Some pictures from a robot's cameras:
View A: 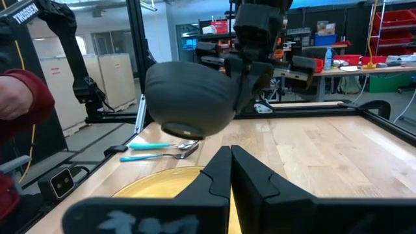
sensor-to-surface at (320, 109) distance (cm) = 72.3
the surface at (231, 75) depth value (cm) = 31.0
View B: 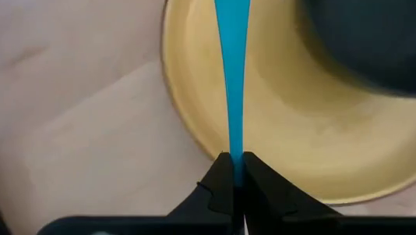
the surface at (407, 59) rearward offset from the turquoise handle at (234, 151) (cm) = 8.1
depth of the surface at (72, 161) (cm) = 22.6
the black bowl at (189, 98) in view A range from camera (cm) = 25.7
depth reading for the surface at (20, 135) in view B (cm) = 22.8
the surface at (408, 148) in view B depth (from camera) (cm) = 20.3
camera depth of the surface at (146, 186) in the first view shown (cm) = 38.4
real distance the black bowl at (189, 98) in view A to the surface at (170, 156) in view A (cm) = 30.1
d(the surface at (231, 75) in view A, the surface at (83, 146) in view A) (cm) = 300.1
